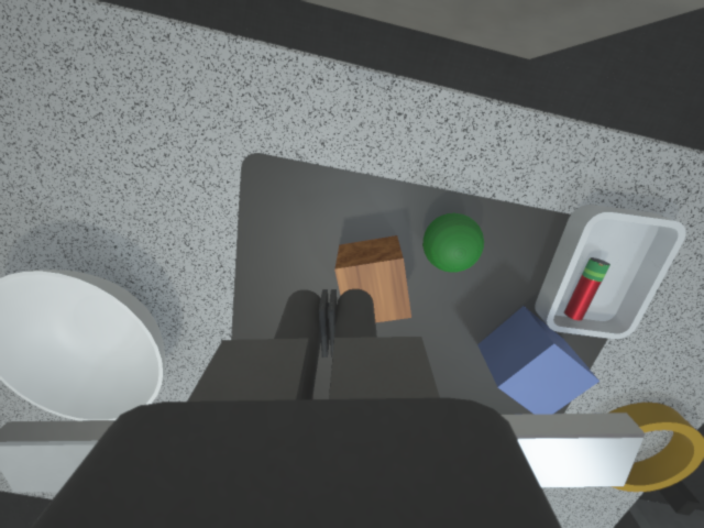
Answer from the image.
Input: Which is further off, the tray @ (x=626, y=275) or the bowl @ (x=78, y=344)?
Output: the bowl
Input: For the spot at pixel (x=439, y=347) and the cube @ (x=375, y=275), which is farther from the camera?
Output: the spot at pixel (x=439, y=347)
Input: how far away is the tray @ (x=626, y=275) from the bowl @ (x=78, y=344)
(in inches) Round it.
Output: 19 in
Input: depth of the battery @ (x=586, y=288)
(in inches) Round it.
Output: 11 in
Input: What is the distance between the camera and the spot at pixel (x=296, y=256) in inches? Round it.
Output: 11 in
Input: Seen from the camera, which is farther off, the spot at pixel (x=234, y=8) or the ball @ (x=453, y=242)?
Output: the spot at pixel (x=234, y=8)
